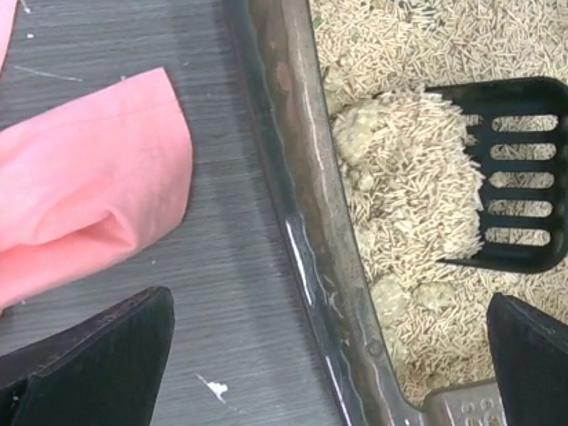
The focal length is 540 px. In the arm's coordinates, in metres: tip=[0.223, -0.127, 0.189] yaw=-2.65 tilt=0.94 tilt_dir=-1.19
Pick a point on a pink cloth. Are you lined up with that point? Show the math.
Pink cloth: at (10, 217)
Going straight down, the gripper lands at: (286, 281)
Error right in the picture: about -0.143 m
Error up in the picture: about 0.034 m
Picture right, in the arm's axes = (cos(yaw), sin(yaw)) = (cos(-2.65), sin(-2.65)) = (-0.882, -0.472)
Picture up, in the arm's axes = (-sin(yaw), cos(yaw)) = (0.472, -0.882)
Move = error right * picture right + error up * picture up = -0.143 * (-0.882, -0.472) + 0.034 * (0.472, -0.882) = (0.142, 0.038) m
New position = tip + move = (0.223, -0.127) + (0.142, 0.038) = (0.365, -0.089) m
Length of the move = sqrt(0.142^2 + 0.038^2) = 0.147 m
Lined up (within 0.02 m)? 0.147 >= 0.02, so no
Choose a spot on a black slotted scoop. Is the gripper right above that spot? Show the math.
Black slotted scoop: at (536, 168)
Going straight down, the gripper lands at: (286, 281)
Error right in the picture: about 0.126 m
Error up in the picture: about 0.062 m
Picture right, in the arm's axes = (cos(yaw), sin(yaw)) = (cos(-2.65), sin(-2.65)) = (-0.882, -0.472)
Picture up, in the arm's axes = (-sin(yaw), cos(yaw)) = (0.472, -0.882)
Move = error right * picture right + error up * picture up = 0.126 * (-0.882, -0.472) + 0.062 * (0.472, -0.882) = (-0.082, -0.114) m
New position = tip + move = (0.223, -0.127) + (-0.082, -0.114) = (0.141, -0.241) m
Length of the move = sqrt((-0.082)^2 + (-0.114)^2) = 0.140 m
Lined up (within 0.02 m)? 0.140 >= 0.02, so no
